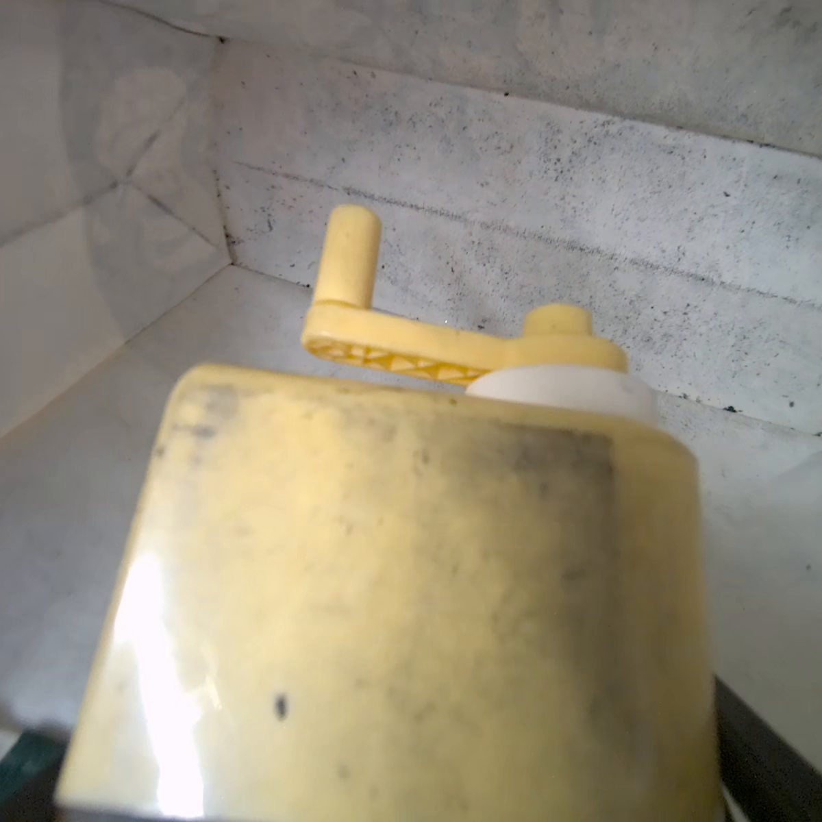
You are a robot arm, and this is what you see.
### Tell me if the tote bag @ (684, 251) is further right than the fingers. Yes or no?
Yes

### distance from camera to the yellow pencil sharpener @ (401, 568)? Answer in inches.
2.2

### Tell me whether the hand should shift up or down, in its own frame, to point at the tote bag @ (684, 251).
up

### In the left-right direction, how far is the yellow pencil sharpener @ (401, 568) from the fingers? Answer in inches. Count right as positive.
-0.1

